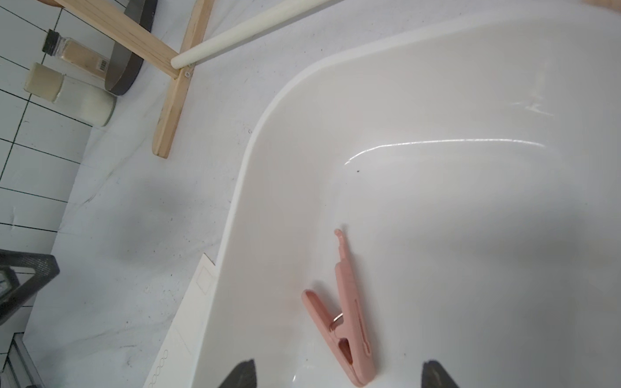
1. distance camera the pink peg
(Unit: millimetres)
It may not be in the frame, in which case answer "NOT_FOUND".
155 millimeters
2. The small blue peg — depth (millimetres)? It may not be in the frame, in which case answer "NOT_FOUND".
NOT_FOUND
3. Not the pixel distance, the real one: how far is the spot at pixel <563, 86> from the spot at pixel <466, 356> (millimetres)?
103 millimeters
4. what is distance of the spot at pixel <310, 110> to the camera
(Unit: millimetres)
161 millimeters
